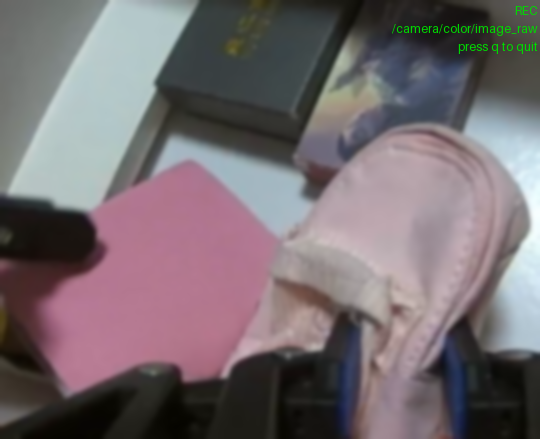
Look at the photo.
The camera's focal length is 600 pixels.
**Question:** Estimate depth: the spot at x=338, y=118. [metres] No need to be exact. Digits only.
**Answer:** 0.24

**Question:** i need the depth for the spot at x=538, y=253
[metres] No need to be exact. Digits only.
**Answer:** 0.22

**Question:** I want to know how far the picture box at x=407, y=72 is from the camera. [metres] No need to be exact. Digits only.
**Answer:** 0.24

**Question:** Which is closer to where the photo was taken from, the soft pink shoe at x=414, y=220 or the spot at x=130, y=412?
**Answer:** spot at x=130, y=412

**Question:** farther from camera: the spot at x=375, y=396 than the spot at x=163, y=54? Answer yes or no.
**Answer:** no

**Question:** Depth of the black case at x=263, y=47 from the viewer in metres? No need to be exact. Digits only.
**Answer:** 0.25

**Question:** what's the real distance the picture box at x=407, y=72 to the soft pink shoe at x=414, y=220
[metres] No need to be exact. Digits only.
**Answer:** 0.11

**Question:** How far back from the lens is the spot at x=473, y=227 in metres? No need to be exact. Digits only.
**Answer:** 0.13

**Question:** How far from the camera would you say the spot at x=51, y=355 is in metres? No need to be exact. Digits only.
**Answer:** 0.19

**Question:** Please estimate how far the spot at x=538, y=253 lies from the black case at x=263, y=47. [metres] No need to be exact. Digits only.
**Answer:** 0.14

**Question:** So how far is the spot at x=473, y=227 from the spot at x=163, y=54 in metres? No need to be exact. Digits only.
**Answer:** 0.19

